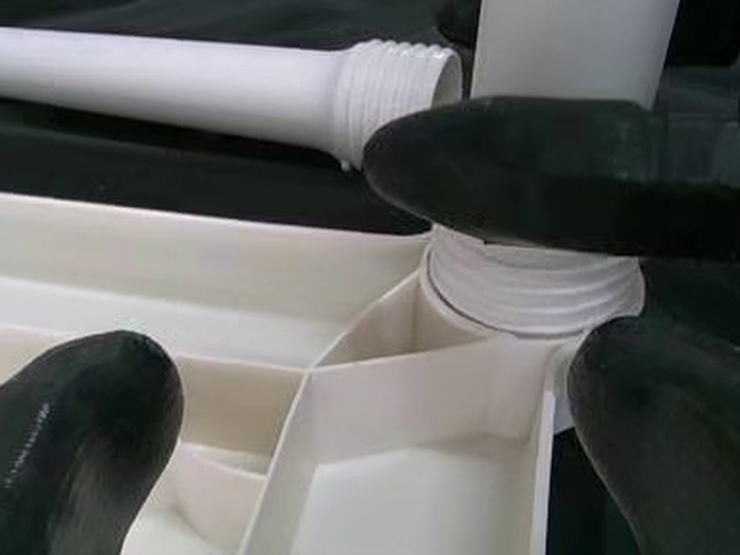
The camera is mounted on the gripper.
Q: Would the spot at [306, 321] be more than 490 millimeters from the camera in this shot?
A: Nope.
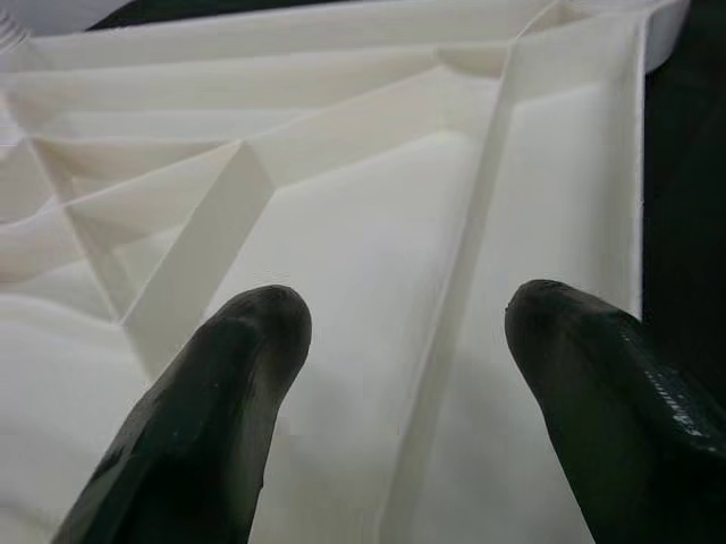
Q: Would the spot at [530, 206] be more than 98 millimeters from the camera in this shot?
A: Yep.
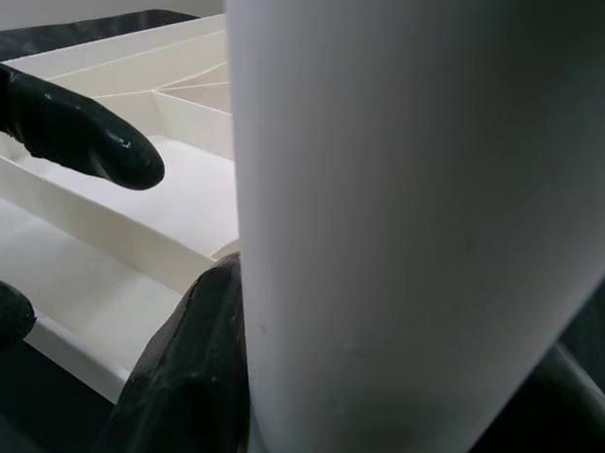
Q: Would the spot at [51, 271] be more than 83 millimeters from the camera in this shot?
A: Yep.
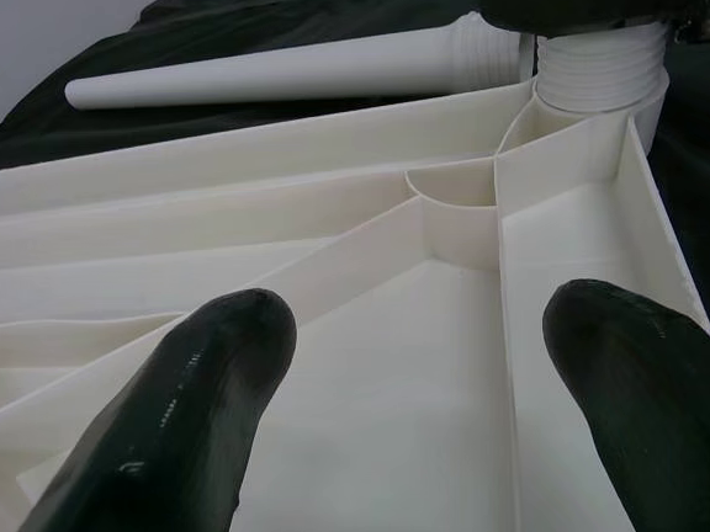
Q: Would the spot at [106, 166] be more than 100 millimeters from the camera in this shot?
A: Yep.
